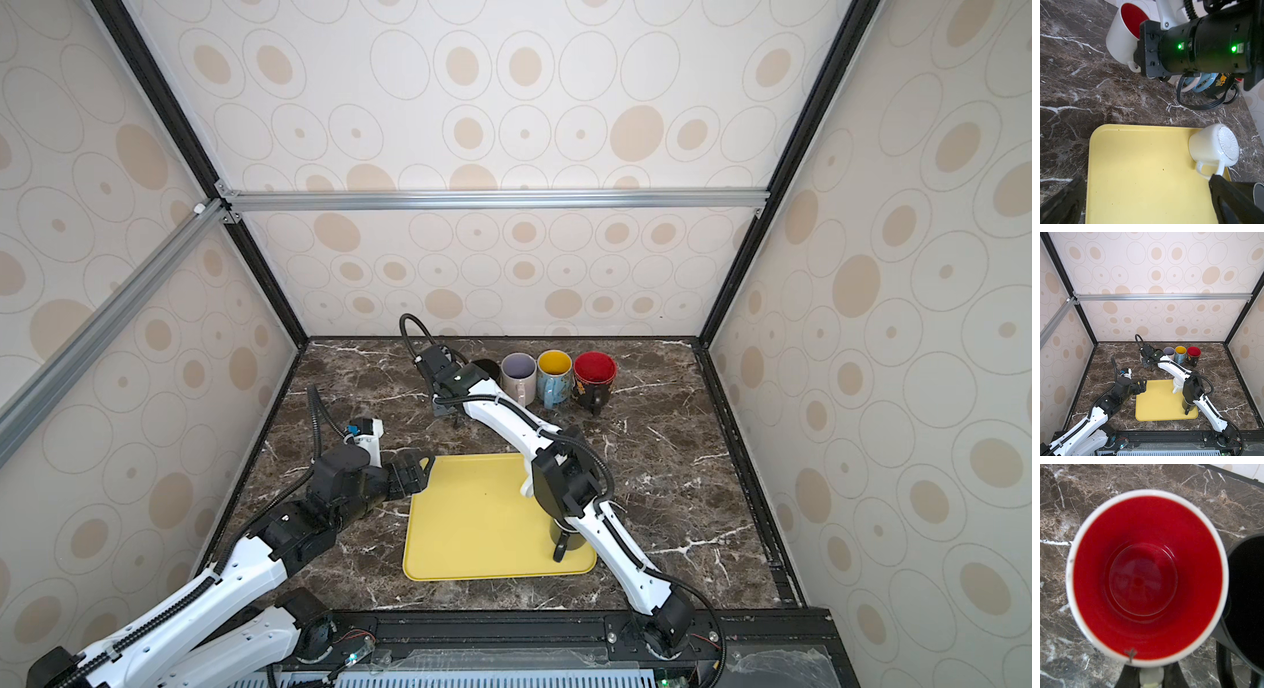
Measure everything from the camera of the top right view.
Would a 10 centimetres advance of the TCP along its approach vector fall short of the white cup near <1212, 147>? Yes.
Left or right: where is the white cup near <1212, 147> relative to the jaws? Right.
